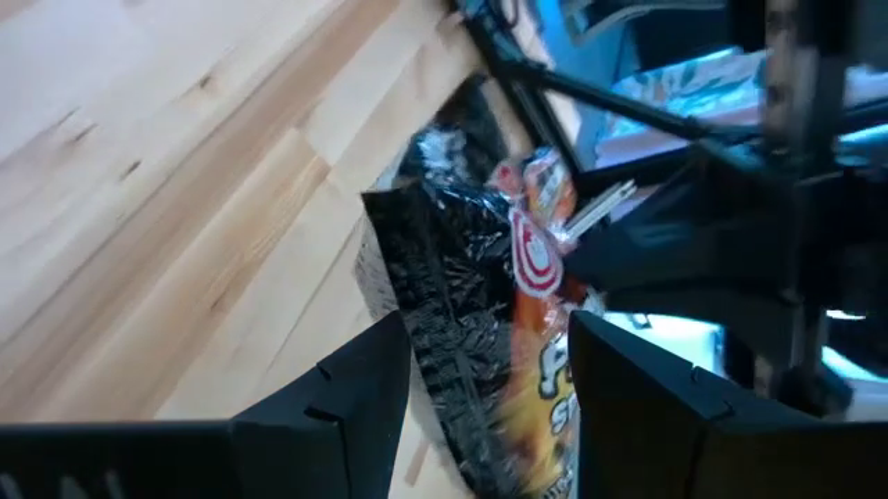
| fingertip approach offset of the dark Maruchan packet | 11 mm |
